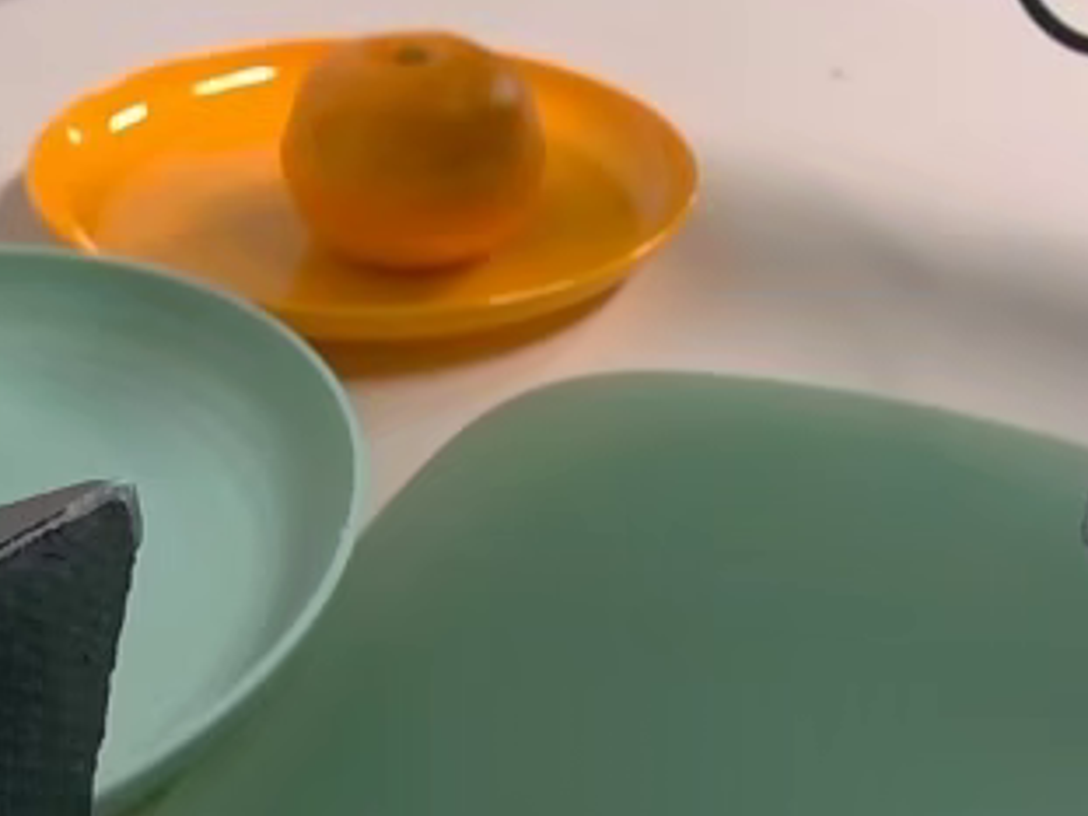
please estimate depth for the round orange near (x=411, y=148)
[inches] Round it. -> The depth is 14 in.
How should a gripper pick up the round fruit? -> Grip its sides gently without squeezing.
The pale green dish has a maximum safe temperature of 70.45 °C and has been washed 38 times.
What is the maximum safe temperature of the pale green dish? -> 70.45 °C
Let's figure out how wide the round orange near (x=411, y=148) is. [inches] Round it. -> 3 in, roughly.
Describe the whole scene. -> A round orange fruit sits on a shiny yellow-orange plate on a pale surface. A light green dish is at the left, and a large, blurry darker green object fills the lower right. A dark gripper finger reaches in from the lower left.
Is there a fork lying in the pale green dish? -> No, there is no fork visible in the pale green dish.
